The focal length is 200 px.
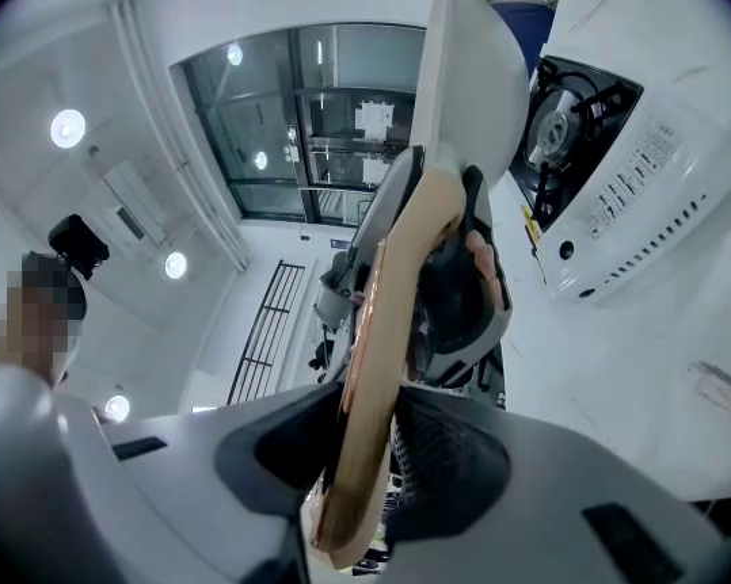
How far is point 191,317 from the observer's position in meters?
4.126

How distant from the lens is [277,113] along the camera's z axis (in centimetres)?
236.0

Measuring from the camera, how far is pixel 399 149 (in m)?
2.704

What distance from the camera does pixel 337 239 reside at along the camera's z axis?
13.901ft

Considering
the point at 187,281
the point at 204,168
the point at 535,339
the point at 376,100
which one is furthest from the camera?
the point at 187,281

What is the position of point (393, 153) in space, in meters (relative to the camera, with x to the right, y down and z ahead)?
(0.436, -2.139, 2.778)

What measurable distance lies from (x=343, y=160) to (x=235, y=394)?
494.4 centimetres

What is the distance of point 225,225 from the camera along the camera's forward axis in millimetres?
3900

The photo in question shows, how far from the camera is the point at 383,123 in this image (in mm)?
2401

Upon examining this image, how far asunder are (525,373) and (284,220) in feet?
15.975

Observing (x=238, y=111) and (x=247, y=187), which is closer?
(x=238, y=111)

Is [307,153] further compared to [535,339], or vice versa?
[307,153]

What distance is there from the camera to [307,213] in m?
4.050

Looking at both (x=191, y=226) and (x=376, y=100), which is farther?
(x=191, y=226)

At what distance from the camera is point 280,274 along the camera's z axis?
5011 millimetres

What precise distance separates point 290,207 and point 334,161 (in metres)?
1.583

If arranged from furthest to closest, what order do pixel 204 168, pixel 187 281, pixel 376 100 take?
pixel 187 281 > pixel 204 168 > pixel 376 100

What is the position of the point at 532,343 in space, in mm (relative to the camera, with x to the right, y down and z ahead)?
(284, 90, 288)

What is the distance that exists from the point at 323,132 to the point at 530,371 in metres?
3.583

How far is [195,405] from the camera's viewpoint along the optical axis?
11.389 ft

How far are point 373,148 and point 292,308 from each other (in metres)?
3.601

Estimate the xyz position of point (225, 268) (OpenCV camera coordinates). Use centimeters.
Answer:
(-371.9, -59.4, 484.6)

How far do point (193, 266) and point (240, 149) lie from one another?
2972 millimetres
